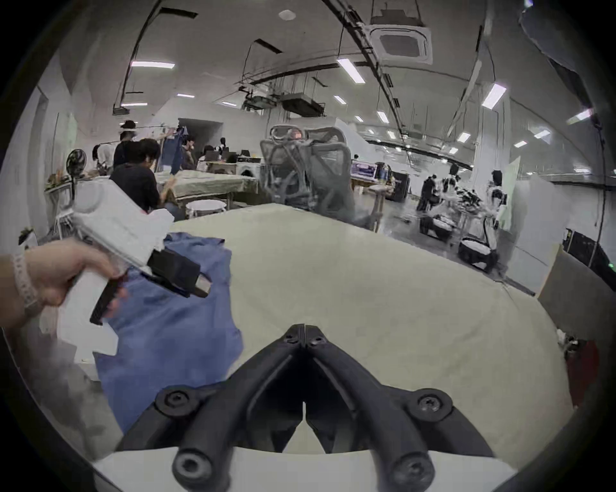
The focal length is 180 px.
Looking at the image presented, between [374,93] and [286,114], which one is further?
[286,114]

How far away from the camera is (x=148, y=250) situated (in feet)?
0.575

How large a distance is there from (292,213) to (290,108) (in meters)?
6.937

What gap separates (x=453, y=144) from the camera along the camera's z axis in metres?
4.981

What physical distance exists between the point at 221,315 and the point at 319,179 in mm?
1075

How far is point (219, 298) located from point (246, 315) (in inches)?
3.05

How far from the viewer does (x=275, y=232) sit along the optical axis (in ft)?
2.579

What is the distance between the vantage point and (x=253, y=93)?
5.234m

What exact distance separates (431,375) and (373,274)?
363 millimetres

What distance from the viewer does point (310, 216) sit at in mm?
1097

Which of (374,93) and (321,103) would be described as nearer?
(374,93)

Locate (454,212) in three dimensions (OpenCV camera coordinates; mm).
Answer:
(3024, -696, 2933)

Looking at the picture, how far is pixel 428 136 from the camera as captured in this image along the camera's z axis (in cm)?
553.0

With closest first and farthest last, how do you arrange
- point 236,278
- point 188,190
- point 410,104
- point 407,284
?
1. point 236,278
2. point 407,284
3. point 188,190
4. point 410,104

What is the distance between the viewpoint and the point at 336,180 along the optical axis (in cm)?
110.2

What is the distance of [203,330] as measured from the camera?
278 mm

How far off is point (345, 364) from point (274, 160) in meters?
1.835

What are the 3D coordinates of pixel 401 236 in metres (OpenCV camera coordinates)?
(1.581, -0.160, 2.843)

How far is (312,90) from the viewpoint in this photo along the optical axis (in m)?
5.478

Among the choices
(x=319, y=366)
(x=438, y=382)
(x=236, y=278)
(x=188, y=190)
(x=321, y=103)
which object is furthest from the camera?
(x=321, y=103)

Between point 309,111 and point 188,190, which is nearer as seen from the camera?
point 188,190

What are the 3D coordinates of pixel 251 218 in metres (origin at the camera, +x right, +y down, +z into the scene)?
(-0.300, -0.146, 0.926)

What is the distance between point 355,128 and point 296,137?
7089 millimetres
